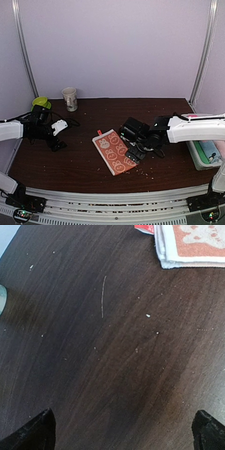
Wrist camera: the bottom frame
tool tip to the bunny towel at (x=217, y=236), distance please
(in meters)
Roughly 0.209 meters.
